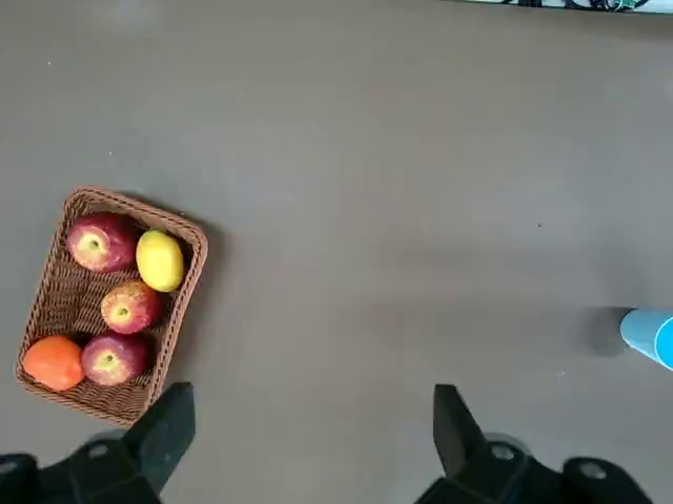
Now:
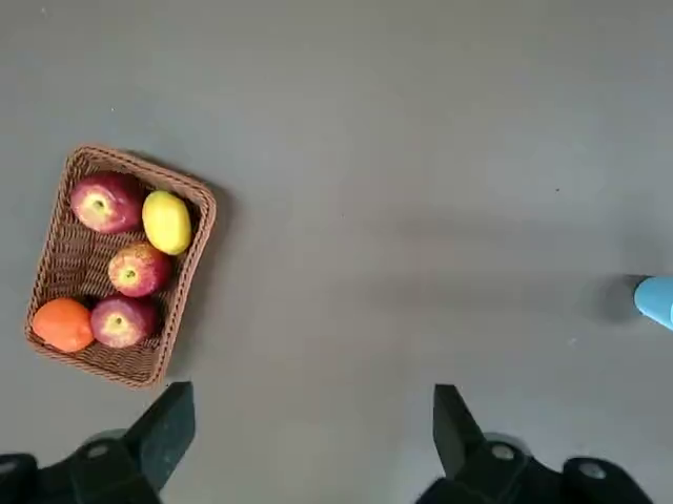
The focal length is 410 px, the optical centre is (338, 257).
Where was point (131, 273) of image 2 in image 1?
[124, 311]
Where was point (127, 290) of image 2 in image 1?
[119, 327]
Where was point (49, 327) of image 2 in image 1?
[40, 365]
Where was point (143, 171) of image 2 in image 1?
[138, 212]
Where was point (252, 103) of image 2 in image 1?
[244, 146]
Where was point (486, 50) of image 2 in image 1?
[465, 96]
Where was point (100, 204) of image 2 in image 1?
[95, 243]
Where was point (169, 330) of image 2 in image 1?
[160, 366]
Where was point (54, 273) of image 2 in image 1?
[47, 311]
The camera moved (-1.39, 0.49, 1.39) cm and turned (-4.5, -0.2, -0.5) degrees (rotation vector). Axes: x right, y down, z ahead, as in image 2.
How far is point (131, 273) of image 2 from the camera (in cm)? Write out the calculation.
Same point in image 1: (124, 311)
Lens distortion: small
With the camera's turn undone = (124, 311) rotated by (4.5, 0.2, 0.5) degrees = (127, 277)
Parallax in x = 127 - 131 = -4 px, too small to triangulate
Estimated depth ≈ 51.8 cm
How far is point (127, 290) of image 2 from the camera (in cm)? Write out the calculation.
Same point in image 1: (119, 327)
Lens distortion: small
With the camera's turn undone = (119, 327) rotated by (4.5, 0.2, 0.5) degrees = (123, 292)
Parallax in x = 123 - 127 = -4 px, too small to triangulate
Estimated depth ≈ 52.0 cm
